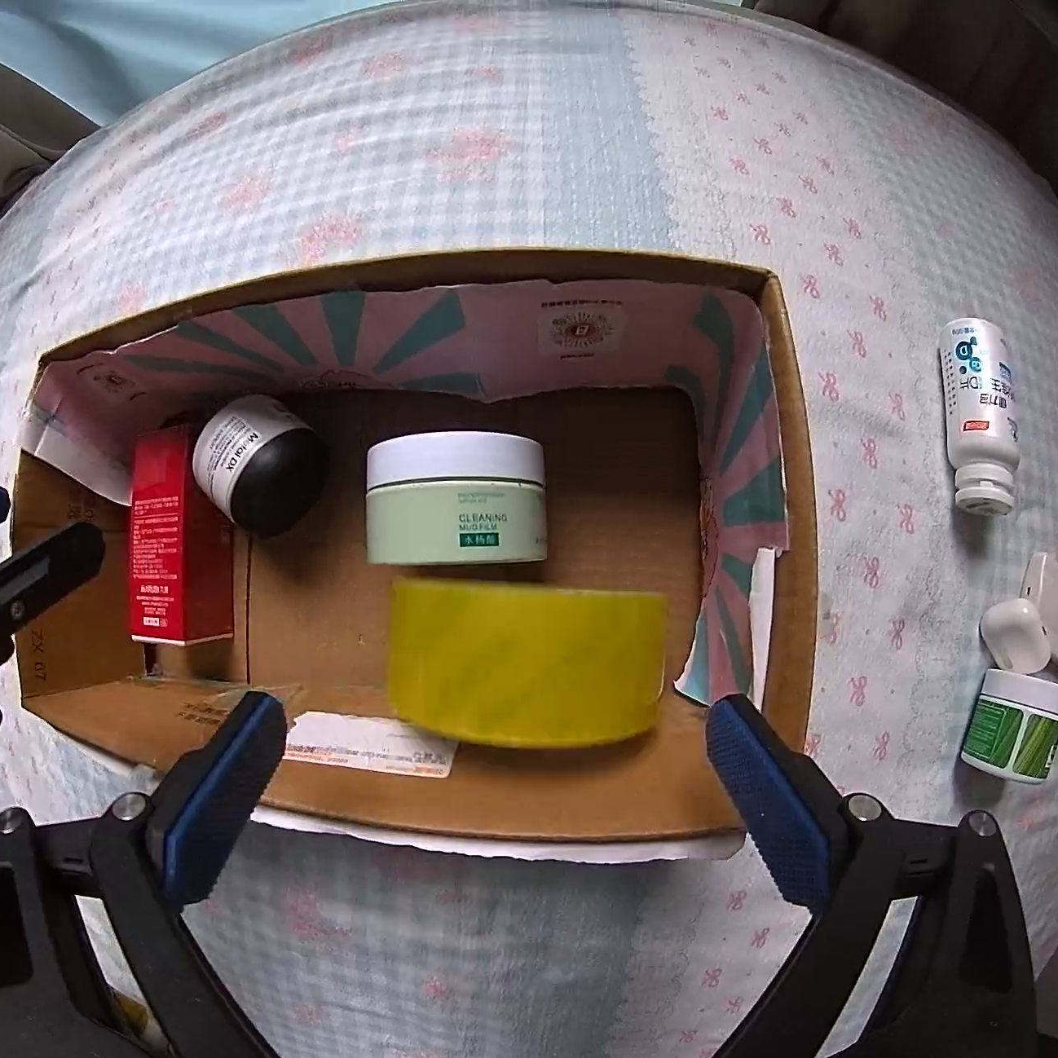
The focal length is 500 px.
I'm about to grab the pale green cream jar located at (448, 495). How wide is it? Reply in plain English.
The physical width of the pale green cream jar located at (448, 495) comes out to 4.3 cm.
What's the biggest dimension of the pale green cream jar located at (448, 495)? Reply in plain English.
The maximum extent of the pale green cream jar located at (448, 495) is roughly 6.3 cm.
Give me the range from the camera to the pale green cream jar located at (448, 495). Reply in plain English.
The z-distance from the camera to the pale green cream jar located at (448, 495) is 16.0 cm.
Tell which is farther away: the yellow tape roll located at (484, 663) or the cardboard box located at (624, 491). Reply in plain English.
Measured from the camera, the farther of the yellow tape roll located at (484, 663) and the cardboard box located at (624, 491) is the cardboard box.
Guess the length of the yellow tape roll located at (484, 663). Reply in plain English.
The physical length of the yellow tape roll located at (484, 663) comes to roughly 9.0 cm.
